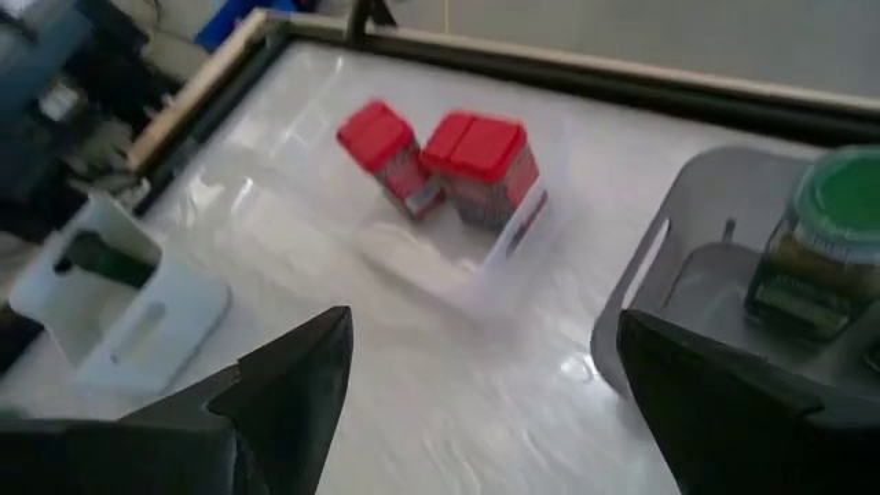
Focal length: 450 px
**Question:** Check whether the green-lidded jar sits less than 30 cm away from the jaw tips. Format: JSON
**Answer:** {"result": true}

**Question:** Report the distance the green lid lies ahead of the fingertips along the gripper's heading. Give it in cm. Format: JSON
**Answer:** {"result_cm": 6.9}

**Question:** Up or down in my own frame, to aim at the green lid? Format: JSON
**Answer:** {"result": "up"}

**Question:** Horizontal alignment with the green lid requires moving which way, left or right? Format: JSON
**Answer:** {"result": "right"}

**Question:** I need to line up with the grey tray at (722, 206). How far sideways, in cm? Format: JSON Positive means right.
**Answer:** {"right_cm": 15.0}

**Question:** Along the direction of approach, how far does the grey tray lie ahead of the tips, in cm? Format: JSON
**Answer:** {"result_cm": 15.3}

